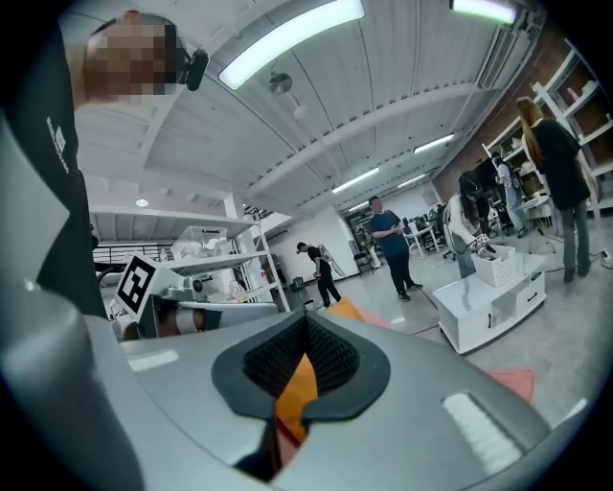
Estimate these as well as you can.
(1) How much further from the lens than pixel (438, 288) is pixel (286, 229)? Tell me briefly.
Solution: Estimated 3.63 m.
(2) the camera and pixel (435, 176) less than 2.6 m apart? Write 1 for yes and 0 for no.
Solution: 0
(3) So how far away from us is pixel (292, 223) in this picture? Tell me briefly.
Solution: Close to 5.27 m.
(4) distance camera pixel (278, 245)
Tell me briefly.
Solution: I'd say 5.49 m.
